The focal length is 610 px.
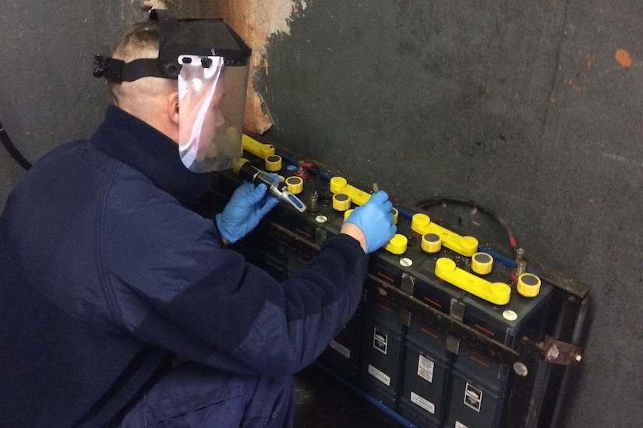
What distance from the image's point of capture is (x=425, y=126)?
1462 millimetres

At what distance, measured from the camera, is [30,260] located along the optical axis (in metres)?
1.09

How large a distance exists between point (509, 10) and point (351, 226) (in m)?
0.53

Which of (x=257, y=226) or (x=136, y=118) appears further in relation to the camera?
(x=257, y=226)

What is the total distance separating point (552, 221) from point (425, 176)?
0.34 m

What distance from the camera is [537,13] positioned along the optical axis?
1.17m

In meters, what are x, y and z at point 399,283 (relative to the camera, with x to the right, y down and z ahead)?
(0.17, 0.15, 1.30)

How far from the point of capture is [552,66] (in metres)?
1.19

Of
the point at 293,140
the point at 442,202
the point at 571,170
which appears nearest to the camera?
the point at 571,170

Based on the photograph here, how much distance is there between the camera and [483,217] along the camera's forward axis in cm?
145

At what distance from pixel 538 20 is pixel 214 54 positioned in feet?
2.05

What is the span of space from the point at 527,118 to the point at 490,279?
34 centimetres

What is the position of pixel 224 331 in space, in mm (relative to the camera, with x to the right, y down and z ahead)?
(-165, 199, 1035)

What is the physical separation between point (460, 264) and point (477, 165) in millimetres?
261

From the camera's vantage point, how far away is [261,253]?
1.62m

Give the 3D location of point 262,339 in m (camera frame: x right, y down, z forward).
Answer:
(-0.10, 0.22, 1.07)

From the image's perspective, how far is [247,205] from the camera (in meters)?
1.48

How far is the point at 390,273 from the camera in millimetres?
1313

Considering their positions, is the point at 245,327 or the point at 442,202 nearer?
the point at 245,327

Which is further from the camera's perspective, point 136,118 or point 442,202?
point 442,202

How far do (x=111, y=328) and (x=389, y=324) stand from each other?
0.62 meters

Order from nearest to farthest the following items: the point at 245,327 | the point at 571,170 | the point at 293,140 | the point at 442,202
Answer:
the point at 245,327 < the point at 571,170 < the point at 442,202 < the point at 293,140

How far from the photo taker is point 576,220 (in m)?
1.27
